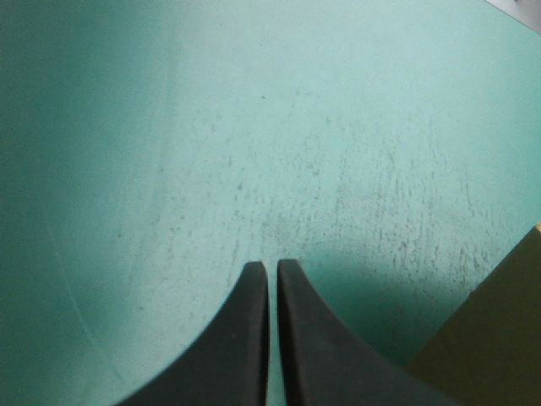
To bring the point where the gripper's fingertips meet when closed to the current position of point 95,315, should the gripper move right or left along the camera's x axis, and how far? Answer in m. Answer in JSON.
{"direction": "left", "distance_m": 0.111}

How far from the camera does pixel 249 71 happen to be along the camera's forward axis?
36.2cm

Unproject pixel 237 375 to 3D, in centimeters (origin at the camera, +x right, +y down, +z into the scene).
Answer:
(-0.5, 3.0, 6.6)

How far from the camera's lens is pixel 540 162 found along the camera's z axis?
50.6cm

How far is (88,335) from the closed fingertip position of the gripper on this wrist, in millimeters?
197

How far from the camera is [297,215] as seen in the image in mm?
350

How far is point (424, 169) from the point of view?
0.423 metres

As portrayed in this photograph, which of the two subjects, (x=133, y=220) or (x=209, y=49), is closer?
(x=133, y=220)

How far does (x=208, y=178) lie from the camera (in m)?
0.324

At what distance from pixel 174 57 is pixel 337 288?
23.0 cm

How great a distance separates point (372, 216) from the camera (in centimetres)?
38.2

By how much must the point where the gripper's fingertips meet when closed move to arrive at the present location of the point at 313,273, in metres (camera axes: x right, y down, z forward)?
(0.036, 0.044, 0.224)

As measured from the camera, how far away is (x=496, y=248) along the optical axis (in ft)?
1.448

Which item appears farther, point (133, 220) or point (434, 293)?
point (434, 293)

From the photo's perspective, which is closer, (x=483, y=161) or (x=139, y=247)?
(x=139, y=247)

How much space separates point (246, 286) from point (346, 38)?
1.213 ft

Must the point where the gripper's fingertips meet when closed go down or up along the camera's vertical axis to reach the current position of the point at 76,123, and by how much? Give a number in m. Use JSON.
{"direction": "up", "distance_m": 0.072}

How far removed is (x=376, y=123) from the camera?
1.347 feet

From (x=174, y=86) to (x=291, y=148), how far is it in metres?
0.109

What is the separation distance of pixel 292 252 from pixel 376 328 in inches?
3.94

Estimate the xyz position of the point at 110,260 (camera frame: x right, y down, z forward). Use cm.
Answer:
(-10.5, 5.2, 28.1)

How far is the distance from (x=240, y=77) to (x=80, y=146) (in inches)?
5.54

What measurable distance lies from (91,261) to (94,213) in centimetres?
3.2

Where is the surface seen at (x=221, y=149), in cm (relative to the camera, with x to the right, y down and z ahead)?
(-3.6, -2.6, 33.4)

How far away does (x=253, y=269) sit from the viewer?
0.109m

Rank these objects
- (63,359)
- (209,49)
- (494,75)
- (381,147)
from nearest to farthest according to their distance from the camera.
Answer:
(63,359)
(209,49)
(381,147)
(494,75)

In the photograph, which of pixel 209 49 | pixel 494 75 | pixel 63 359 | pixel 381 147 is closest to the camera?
pixel 63 359
